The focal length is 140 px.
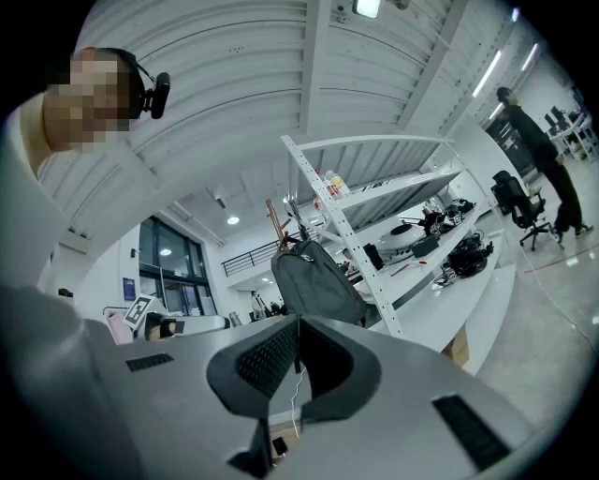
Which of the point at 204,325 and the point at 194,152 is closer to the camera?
the point at 204,325

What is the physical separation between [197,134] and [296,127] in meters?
1.153

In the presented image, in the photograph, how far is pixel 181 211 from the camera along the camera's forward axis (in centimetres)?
379.0

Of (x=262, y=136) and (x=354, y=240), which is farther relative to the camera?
(x=262, y=136)

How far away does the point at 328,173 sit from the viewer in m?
0.667

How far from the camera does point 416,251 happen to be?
0.687 meters

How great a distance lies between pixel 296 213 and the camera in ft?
3.892

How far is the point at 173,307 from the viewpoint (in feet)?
9.460

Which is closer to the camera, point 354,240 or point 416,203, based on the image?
point 354,240

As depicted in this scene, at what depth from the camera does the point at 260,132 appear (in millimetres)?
1389

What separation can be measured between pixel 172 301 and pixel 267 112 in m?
4.714

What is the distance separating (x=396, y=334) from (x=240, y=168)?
1.878 meters

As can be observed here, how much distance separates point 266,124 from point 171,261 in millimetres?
4604

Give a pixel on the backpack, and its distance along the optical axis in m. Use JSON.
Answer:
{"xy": [318, 282], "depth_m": 0.518}

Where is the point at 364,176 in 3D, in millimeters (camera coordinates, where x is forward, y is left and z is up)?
(1264, -645, 644)

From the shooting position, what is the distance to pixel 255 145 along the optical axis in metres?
1.372

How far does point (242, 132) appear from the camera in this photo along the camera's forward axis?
4.227 ft

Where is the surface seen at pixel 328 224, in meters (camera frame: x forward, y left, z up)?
(0.750, -0.158, 0.092)
